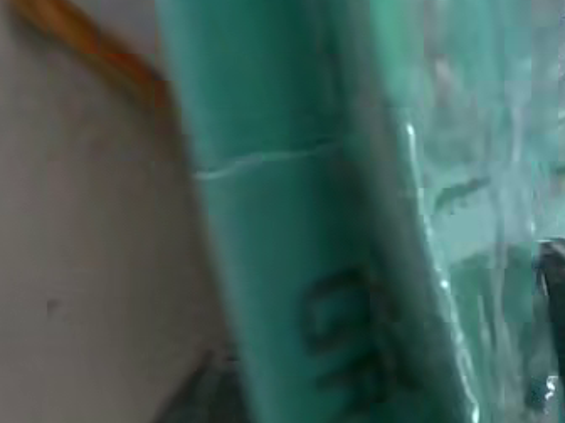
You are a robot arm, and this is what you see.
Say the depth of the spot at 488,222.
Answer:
8.0 centimeters
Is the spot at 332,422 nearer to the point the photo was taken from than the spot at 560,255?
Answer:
Yes
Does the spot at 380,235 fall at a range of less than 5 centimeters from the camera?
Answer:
No
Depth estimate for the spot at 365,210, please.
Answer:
6.5 centimeters
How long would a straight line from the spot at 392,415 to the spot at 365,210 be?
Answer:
2.1 centimeters
